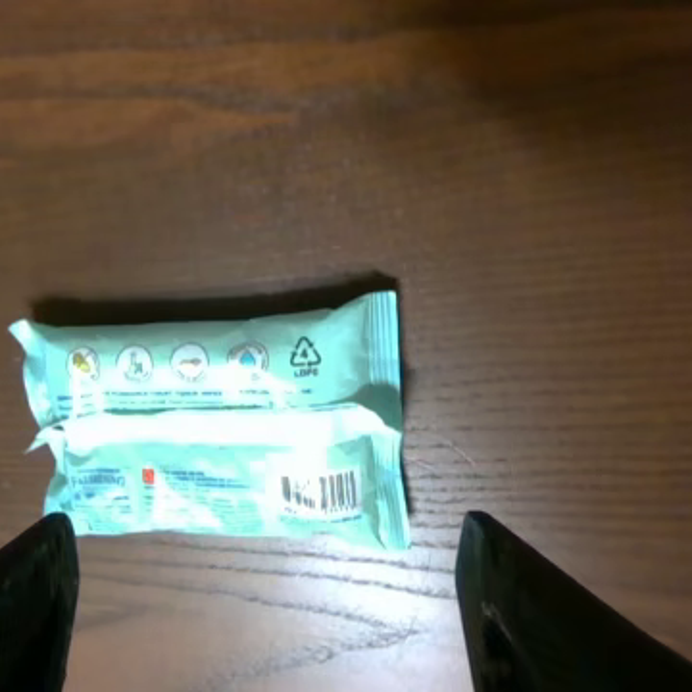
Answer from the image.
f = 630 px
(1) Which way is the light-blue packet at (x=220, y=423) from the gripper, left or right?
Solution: Compared with the jaws, the light-blue packet at (x=220, y=423) is off to the left.
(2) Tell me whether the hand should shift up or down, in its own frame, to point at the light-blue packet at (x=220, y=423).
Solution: For pointing at the light-blue packet at (x=220, y=423), the required vertical shift in the gripper frame is down.
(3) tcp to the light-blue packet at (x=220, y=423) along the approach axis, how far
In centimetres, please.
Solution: The axial distance from the jaws to the light-blue packet at (x=220, y=423) is 10.1 centimetres.
